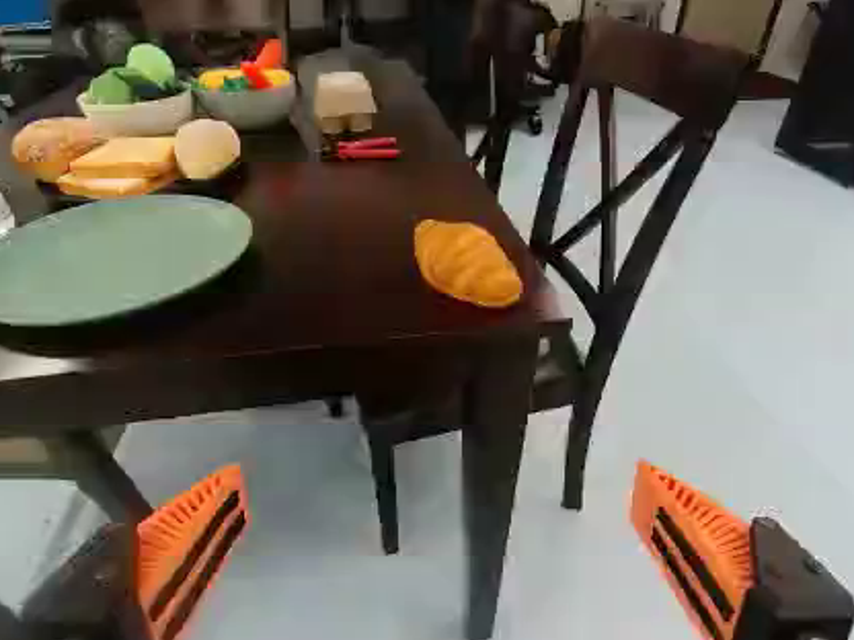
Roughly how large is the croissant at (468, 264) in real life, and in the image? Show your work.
Physical span ≈ 6.8 cm
Opposite edges: (465, 300), (473, 225)
Apparent span = √((473 - 465)² + (300 - 225)²) = 75 px
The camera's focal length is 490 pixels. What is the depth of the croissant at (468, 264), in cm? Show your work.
Distance = focal length · physical span / apparent span = 490 · 6.8 / 75 = 44.4 cm
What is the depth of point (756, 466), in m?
1.17
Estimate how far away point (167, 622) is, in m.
0.13
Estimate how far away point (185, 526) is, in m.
0.14
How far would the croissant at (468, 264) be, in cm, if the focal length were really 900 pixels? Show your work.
Distance = focal length · physical span / apparent span = 900 · 6.8 / 75 = 81.6 cm
